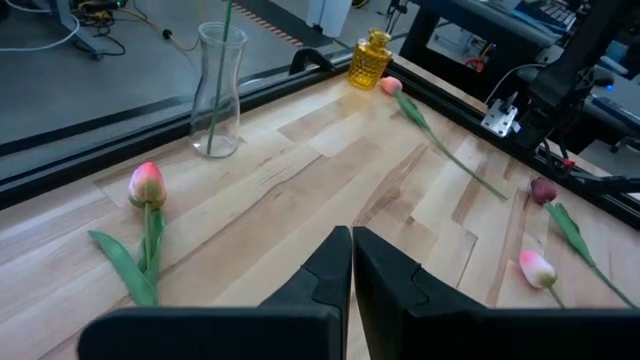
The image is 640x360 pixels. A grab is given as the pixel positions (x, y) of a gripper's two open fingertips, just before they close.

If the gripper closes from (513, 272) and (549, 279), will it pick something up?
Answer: Yes

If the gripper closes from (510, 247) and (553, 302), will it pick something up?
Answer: Yes

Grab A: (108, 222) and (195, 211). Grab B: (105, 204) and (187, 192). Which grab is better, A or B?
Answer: B

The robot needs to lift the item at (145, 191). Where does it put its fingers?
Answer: [[120, 202], [174, 202]]

